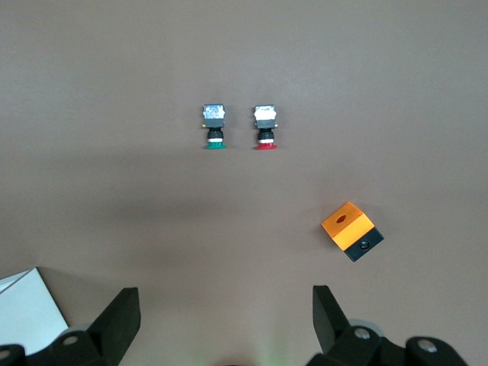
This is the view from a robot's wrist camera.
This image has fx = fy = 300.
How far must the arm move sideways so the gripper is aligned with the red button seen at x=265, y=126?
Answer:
right by 50 mm
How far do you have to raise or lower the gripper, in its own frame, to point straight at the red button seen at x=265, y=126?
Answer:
up by 119 mm
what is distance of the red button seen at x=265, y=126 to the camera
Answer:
529 mm
